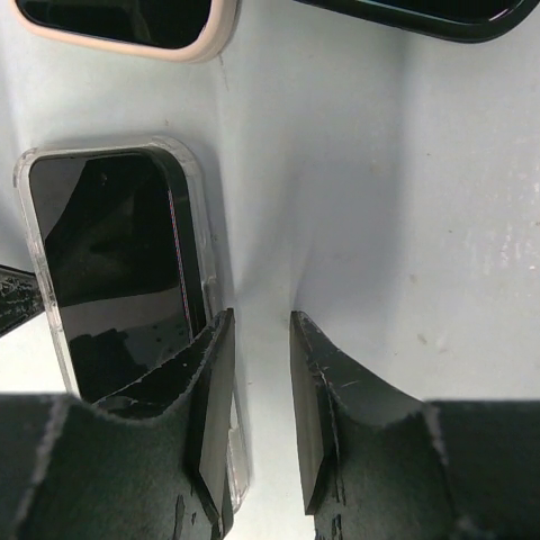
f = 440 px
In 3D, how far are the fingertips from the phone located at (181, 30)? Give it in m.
approximately 0.092 metres
